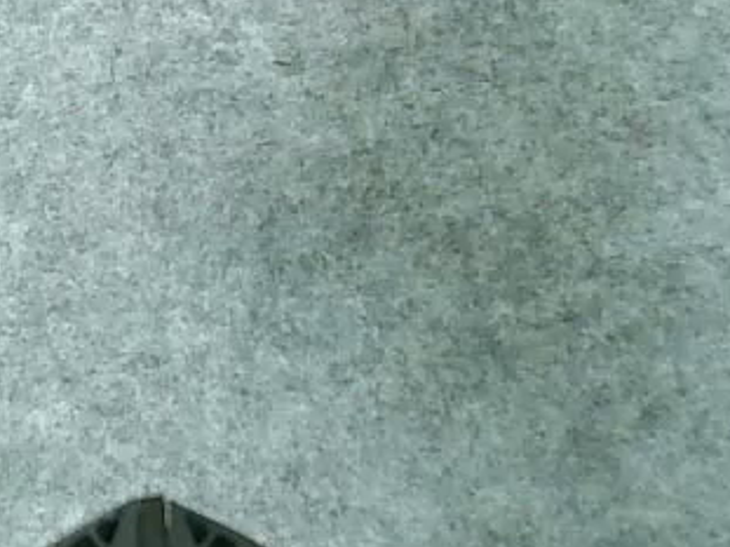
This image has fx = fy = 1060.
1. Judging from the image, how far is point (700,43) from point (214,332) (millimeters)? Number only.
114
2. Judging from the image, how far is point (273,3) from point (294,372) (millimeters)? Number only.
78
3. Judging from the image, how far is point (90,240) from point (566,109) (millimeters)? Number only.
102
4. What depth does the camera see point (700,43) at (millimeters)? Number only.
228
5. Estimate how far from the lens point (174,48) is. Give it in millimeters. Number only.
226
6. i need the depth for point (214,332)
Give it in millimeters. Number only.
216
